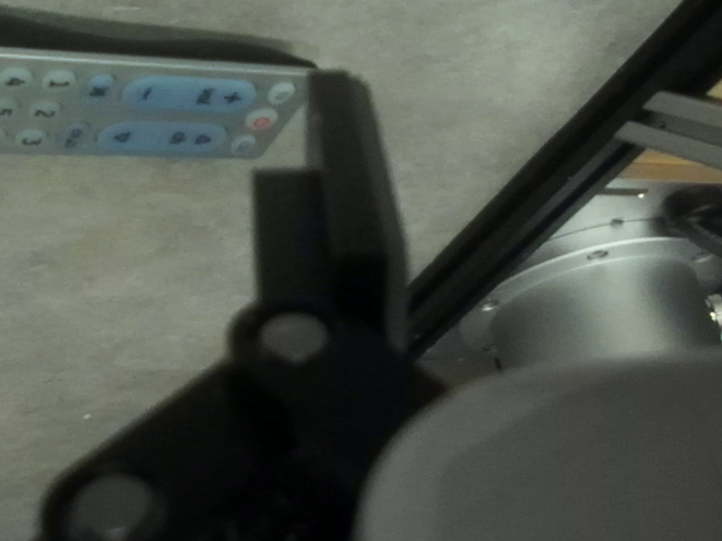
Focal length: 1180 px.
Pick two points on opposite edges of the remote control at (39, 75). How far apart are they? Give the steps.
True size ≈ 3.9 cm
Opposite edges: (37, 154), (42, 20)
Apparent size = sqrt((42 - 37)^2 + (154 - 20)^2) = 134 px
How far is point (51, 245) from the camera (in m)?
0.448
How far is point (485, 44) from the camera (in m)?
0.381
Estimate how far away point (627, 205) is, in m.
0.507
